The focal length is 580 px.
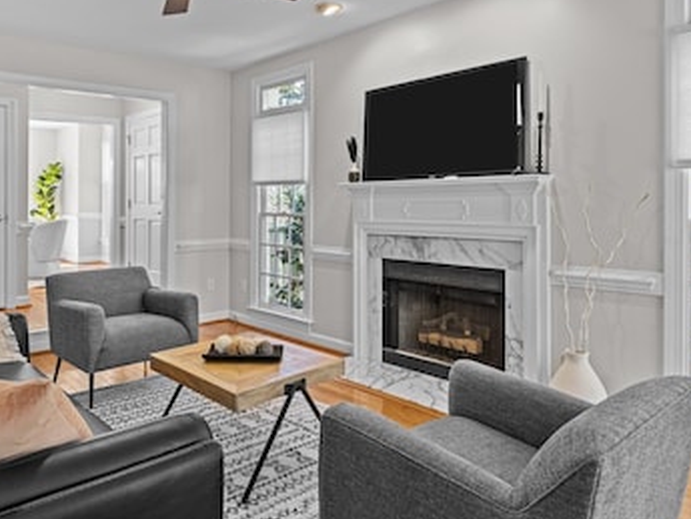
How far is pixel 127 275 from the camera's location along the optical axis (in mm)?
3968

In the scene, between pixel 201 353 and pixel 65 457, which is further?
pixel 201 353

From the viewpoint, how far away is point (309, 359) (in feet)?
9.25

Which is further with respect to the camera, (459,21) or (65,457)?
(459,21)

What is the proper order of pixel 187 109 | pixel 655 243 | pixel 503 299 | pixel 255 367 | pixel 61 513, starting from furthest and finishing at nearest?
pixel 187 109 → pixel 503 299 → pixel 655 243 → pixel 255 367 → pixel 61 513

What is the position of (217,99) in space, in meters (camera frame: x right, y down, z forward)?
(-1.31, -1.63, 5.64)

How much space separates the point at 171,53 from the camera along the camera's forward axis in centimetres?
493

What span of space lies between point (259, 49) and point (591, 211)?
3.03 m

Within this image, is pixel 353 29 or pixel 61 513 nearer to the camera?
pixel 61 513

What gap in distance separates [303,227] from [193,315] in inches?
61.5

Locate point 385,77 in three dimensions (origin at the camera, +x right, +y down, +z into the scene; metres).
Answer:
(0.28, -1.37, 4.28)

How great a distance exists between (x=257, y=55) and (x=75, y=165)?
5.20 metres

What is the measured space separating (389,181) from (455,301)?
3.07 ft

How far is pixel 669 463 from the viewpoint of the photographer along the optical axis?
1593mm

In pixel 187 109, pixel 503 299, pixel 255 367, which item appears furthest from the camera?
pixel 187 109

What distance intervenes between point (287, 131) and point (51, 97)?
378 centimetres

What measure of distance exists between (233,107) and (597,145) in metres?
3.61

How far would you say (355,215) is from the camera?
444cm

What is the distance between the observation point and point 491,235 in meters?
3.68

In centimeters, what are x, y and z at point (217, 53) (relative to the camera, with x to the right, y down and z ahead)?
(-116, -187, 497)

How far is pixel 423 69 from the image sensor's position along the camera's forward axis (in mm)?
4044

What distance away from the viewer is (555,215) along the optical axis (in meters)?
3.51

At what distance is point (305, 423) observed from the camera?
324cm
